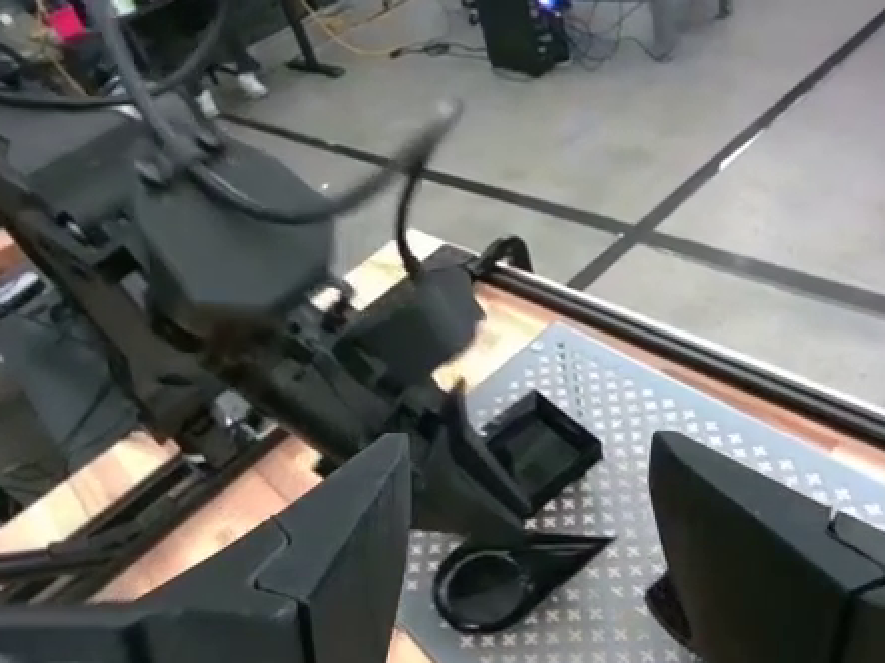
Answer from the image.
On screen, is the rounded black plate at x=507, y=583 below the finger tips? Yes.
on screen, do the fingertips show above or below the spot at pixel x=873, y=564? Above.
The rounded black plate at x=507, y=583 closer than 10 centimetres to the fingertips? No.
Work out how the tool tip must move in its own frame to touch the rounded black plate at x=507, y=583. Right 0.2 centimetres, down 18.0 centimetres, forward 18.4 centimetres.
